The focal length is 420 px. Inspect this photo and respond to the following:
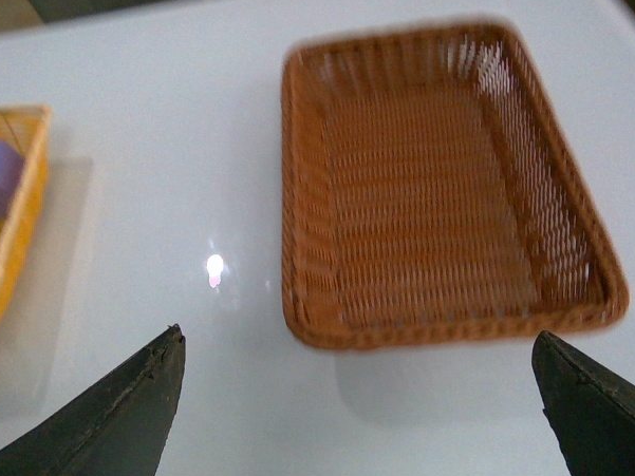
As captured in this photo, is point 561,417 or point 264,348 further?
point 264,348

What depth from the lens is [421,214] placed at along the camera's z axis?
0.40 meters

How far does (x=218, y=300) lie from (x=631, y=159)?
43.0cm

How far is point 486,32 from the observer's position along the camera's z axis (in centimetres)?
44.3

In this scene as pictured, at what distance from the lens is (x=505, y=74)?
0.43m

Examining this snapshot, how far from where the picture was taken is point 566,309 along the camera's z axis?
280 millimetres

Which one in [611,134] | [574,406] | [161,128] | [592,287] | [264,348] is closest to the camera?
[574,406]

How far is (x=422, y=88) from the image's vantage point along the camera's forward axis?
493 mm

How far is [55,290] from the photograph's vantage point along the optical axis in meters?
0.41

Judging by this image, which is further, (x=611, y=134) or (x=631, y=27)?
(x=631, y=27)

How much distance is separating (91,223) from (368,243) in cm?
30.0

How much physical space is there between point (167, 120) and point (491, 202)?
400 millimetres

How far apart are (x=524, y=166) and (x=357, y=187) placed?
15.8 centimetres

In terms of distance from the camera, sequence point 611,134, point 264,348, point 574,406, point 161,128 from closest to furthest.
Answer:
point 574,406 < point 264,348 < point 611,134 < point 161,128

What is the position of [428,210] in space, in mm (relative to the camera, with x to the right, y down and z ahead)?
(107, -26, 403)

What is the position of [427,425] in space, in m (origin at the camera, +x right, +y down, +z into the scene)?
(0.083, 0.142, 0.312)

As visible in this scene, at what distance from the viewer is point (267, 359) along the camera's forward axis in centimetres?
35.3

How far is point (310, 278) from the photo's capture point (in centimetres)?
35.0

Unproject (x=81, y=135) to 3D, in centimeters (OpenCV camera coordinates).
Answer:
(-30.1, -13.1, 54.2)

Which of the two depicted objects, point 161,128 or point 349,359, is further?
point 161,128

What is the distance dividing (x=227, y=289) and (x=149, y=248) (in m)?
0.10

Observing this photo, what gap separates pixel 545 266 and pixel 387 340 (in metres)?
0.16

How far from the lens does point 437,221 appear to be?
396 millimetres
